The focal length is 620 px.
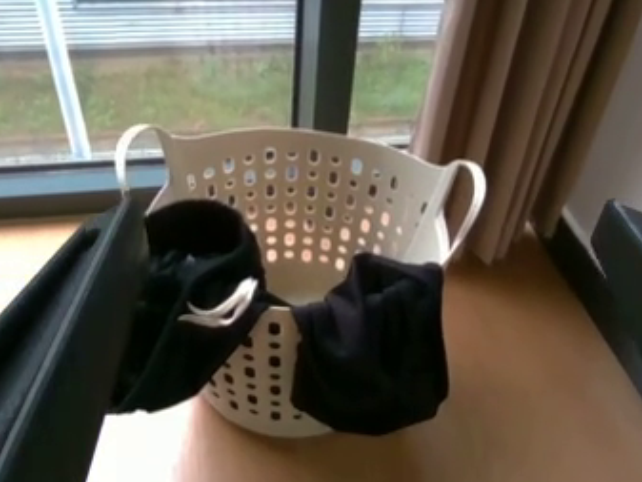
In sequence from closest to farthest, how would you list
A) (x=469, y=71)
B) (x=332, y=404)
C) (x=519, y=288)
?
(x=332, y=404)
(x=469, y=71)
(x=519, y=288)

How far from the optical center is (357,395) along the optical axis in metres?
0.69

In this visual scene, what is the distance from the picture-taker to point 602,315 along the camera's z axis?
1102mm

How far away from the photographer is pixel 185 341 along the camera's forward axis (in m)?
0.63

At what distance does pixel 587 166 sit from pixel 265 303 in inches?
29.11

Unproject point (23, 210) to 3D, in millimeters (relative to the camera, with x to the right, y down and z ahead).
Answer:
(-581, -59, 1212)

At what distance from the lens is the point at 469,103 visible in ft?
3.21

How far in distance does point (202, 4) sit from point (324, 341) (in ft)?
2.40

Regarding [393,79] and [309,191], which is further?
[393,79]

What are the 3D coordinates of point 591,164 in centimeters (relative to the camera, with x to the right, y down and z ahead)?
(49.5, -13.9, 112.8)

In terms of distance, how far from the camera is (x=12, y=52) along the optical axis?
3.613ft

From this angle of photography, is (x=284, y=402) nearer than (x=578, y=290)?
Yes

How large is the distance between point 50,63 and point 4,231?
331 mm

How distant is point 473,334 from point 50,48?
0.91 metres

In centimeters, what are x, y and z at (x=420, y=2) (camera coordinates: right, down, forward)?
(18.3, -43.9, 114.6)

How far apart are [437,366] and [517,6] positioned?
51.7 cm

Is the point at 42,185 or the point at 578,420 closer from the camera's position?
the point at 578,420

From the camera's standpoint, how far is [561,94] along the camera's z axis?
3.242 feet

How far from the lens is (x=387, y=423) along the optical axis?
705 mm

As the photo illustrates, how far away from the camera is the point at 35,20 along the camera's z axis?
1072 millimetres

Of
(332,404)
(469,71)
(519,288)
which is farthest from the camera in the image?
(519,288)

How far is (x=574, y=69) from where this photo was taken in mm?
965

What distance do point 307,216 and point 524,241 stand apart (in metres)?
0.50
